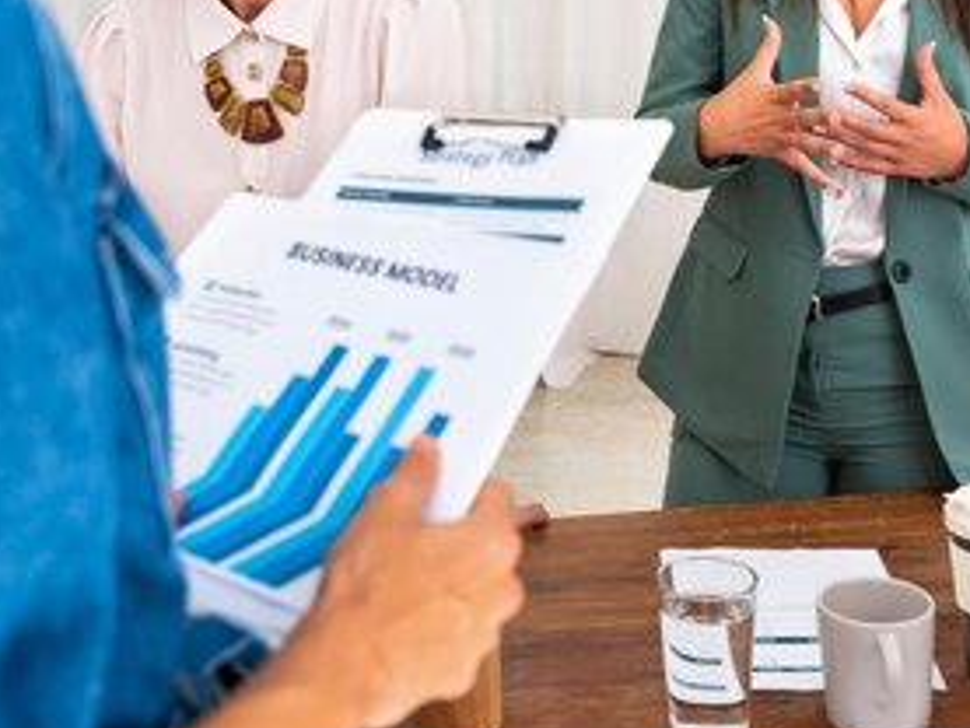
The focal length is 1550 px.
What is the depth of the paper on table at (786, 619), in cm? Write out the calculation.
Edges: (661, 561), (883, 561)
Real span: about 20.8 cm
Span in pixels = 883 - 661 = 222 px
Depth = focal length * real span / span in pixels = 1550 * 20.8 / 222 = 145.2 cm
